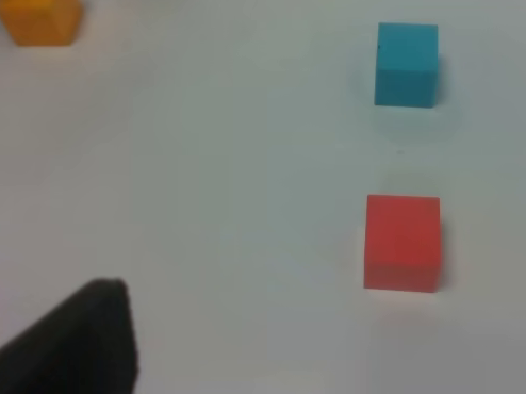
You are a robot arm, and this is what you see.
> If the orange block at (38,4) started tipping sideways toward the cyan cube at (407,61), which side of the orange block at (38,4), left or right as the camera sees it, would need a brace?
right
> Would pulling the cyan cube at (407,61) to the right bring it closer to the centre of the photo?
no
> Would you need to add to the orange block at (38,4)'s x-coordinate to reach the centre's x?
yes
